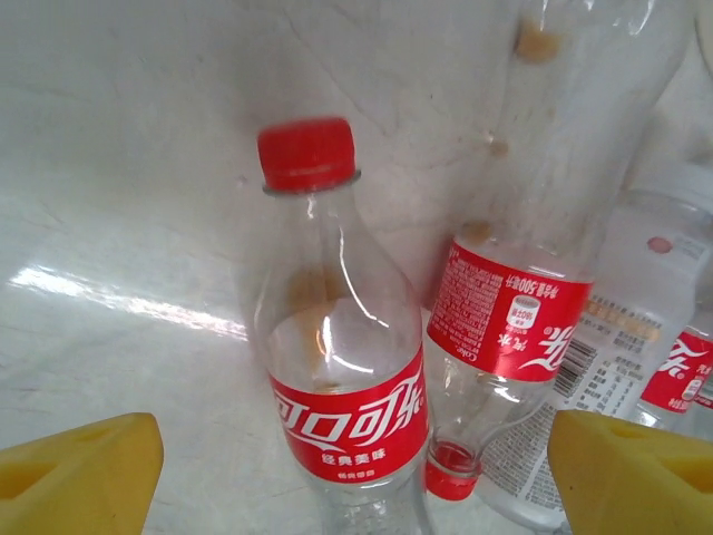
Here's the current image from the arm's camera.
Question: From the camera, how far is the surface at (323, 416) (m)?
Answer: Roughly 0.147 metres.

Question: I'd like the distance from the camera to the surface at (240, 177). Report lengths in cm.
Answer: The surface at (240, 177) sits about 16.2 centimetres away.

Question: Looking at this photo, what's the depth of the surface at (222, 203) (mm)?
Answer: Approximately 163 millimetres.

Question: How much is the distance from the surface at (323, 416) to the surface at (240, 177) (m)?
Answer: I get 0.091 metres.

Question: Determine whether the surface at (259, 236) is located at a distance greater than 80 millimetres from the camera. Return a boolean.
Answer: true

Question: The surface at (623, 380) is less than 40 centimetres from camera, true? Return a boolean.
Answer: true

